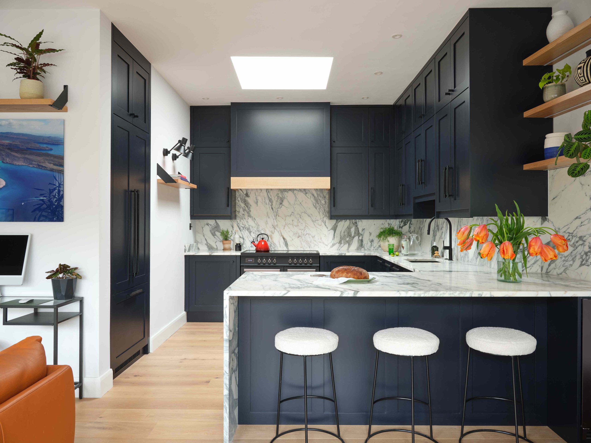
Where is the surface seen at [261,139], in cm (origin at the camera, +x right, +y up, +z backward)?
(-43, 104, -480)

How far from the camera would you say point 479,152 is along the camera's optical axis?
8.63ft

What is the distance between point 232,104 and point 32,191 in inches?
106

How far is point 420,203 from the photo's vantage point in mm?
4145

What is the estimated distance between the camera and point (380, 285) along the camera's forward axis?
2.21m

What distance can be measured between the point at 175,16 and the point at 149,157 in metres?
1.31

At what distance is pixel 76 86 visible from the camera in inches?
107

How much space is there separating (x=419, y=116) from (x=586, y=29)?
1.70 metres

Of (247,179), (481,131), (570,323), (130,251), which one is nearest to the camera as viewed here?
(570,323)

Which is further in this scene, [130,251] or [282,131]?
[282,131]

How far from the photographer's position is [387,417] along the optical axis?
7.64 feet

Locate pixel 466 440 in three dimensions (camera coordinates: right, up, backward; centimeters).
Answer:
(98, -125, -217)

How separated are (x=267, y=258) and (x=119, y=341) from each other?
2078 millimetres

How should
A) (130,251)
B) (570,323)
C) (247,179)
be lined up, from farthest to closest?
(247,179) → (130,251) → (570,323)

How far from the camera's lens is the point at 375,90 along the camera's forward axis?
4328 mm

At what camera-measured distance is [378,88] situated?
429cm

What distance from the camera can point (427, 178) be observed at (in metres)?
3.57

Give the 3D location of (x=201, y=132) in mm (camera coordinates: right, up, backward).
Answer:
(-1238, 1166, -4988)

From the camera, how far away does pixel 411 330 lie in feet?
6.87

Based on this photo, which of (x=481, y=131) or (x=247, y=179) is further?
(x=247, y=179)

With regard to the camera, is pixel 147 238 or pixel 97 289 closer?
pixel 97 289

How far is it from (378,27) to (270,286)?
6.98ft

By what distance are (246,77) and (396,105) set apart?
191 cm
